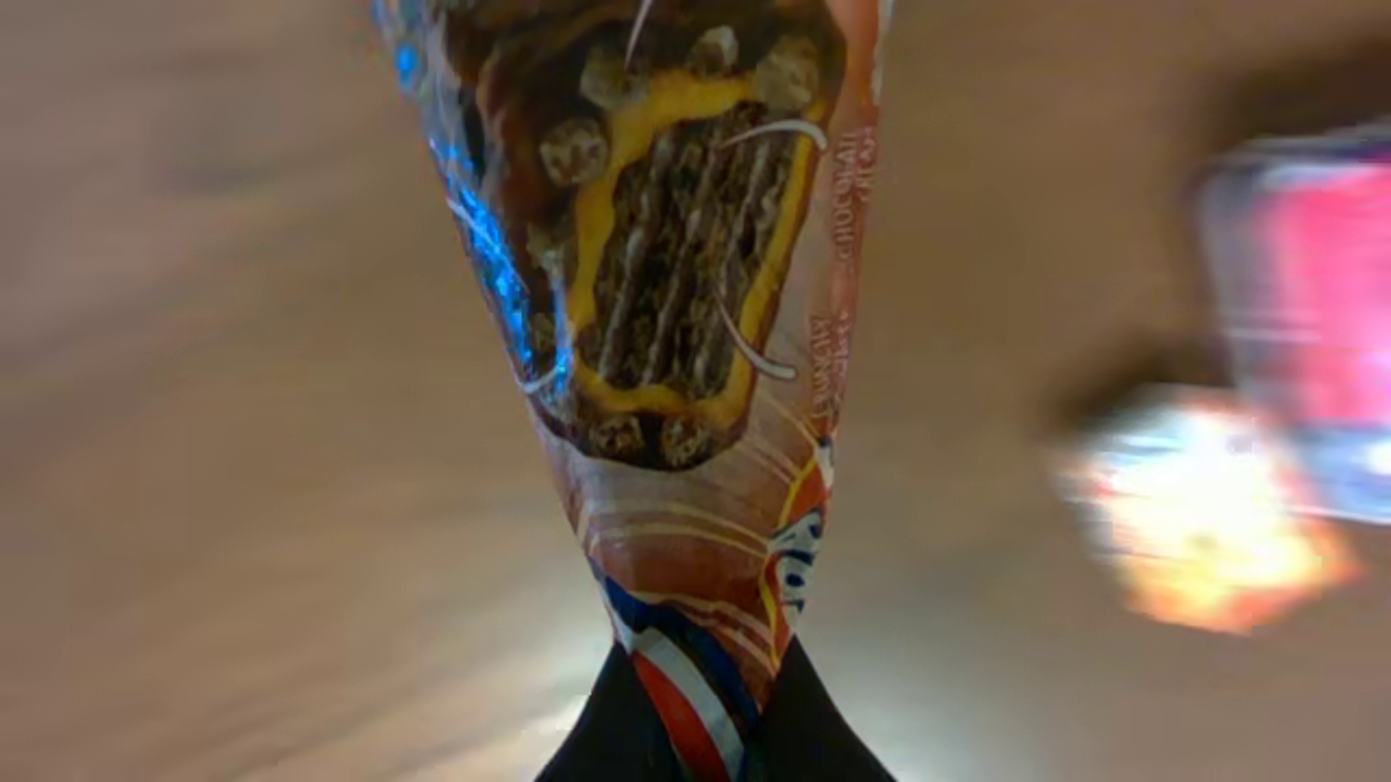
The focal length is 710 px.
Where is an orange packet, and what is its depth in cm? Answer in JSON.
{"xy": [1174, 511], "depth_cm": 23.7}
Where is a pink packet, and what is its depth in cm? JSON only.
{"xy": [1305, 305], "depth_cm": 22.4}
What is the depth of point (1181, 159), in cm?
25.4
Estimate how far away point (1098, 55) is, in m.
0.252
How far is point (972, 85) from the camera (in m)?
0.253
